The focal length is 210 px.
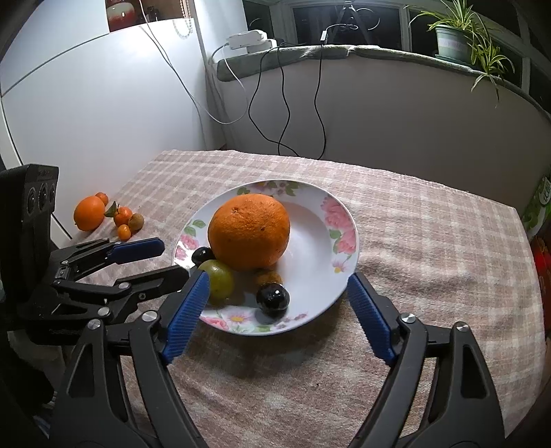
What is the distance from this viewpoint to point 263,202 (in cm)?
18.1

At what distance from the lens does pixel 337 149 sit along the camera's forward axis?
0.600 metres

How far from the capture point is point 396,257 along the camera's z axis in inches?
7.40

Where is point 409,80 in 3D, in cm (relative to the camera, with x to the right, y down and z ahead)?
(32.5, -33.7, 36.2)

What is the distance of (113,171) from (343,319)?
0.558 metres

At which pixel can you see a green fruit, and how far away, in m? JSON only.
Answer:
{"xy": [218, 279], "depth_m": 0.155}

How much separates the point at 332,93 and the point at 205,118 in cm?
42.6

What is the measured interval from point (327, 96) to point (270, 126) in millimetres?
204

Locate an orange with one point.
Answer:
[88, 212]

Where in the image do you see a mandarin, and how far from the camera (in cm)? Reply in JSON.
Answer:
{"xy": [123, 215], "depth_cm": 27.8}

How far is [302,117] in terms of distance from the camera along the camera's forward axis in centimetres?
56.2

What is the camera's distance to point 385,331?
6.6cm

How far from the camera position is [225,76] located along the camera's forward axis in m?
0.550

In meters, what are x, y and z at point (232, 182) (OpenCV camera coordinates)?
(-0.070, -0.055, 0.329)

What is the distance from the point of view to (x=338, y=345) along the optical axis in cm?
14.0

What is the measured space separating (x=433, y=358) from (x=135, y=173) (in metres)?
0.661

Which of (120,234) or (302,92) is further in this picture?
(302,92)

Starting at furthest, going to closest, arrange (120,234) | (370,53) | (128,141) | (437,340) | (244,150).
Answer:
1. (244,150)
2. (128,141)
3. (370,53)
4. (120,234)
5. (437,340)

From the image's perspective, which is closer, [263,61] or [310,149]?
[263,61]

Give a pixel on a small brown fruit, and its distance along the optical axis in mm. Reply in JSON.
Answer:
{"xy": [268, 277], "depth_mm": 167}

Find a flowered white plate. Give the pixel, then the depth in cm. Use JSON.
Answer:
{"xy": [310, 224], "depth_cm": 22.1}

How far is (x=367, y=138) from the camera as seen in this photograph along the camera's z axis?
20.85 inches
